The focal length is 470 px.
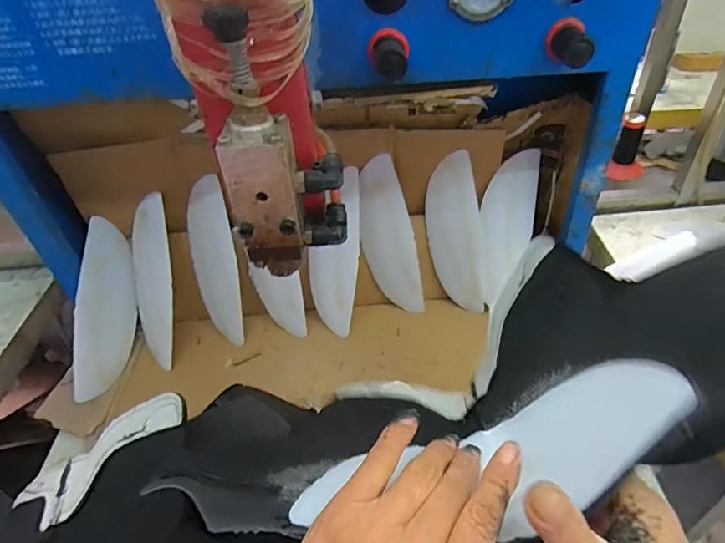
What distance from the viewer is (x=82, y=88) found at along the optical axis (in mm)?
439

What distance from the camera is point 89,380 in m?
0.606

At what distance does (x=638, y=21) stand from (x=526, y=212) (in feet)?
0.804

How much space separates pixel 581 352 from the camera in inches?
10.46

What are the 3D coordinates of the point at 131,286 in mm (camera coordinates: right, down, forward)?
(-301, 20, 643)

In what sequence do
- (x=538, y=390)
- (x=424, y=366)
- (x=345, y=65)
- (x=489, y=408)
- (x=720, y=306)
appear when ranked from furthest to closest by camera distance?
1. (x=424, y=366)
2. (x=345, y=65)
3. (x=489, y=408)
4. (x=538, y=390)
5. (x=720, y=306)

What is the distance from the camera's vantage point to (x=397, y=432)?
0.251 m

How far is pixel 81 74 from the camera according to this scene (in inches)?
16.93

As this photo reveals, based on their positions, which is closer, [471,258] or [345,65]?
[345,65]

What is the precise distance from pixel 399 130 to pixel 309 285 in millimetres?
236

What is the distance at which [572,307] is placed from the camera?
11.48 inches

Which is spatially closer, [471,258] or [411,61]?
[411,61]

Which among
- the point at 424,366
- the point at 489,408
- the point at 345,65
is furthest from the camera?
the point at 424,366

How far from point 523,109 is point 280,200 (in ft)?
1.290

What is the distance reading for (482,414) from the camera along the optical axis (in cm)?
31.4

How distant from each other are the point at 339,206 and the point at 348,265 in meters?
0.324

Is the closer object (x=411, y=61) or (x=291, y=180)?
(x=291, y=180)

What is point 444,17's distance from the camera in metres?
0.408

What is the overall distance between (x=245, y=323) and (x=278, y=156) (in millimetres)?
452

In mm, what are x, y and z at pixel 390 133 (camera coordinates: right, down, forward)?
(35, -166, 561)

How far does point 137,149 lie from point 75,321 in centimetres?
22.1

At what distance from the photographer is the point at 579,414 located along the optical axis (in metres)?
0.241

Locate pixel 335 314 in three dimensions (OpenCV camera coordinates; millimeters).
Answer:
(-34, 58, 635)
